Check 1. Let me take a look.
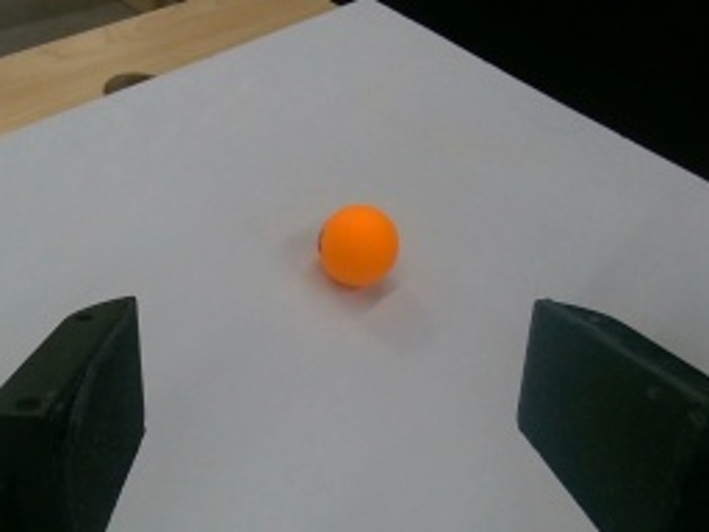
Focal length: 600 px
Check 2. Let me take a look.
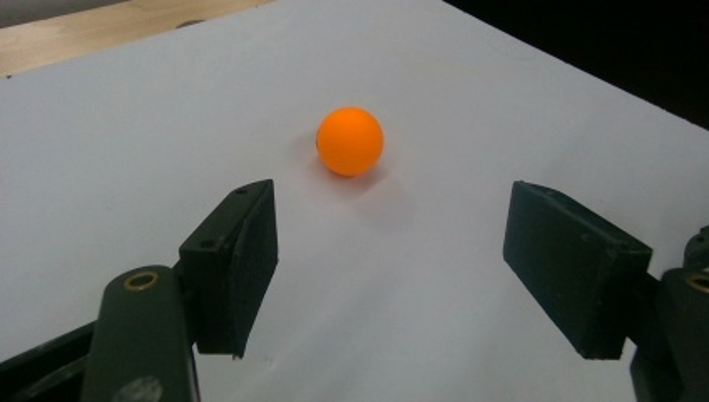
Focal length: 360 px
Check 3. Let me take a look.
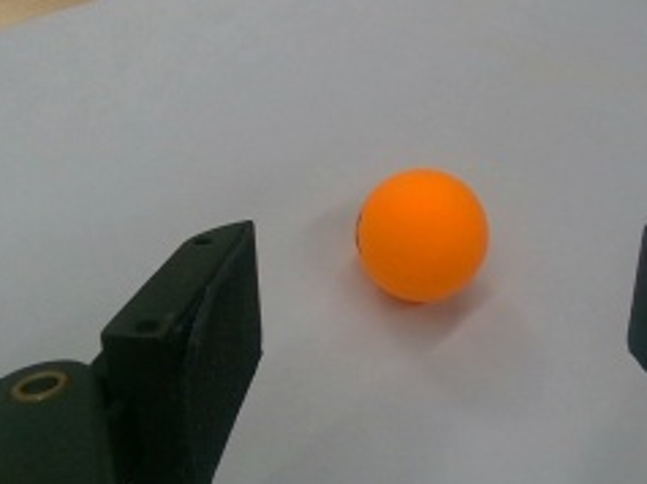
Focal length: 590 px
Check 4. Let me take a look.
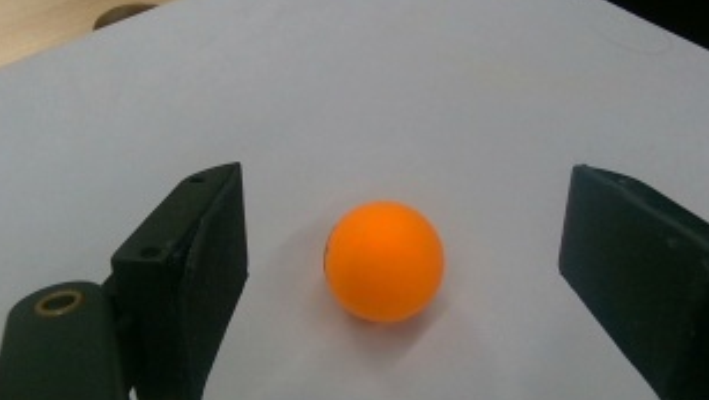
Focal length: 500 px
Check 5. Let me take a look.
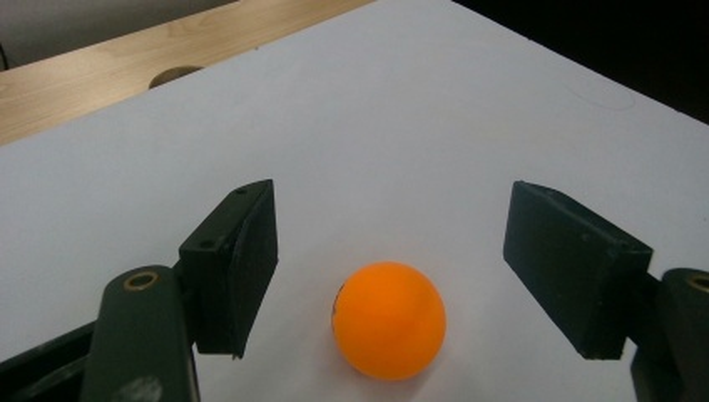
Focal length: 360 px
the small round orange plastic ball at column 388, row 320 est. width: 3.9 centimeters
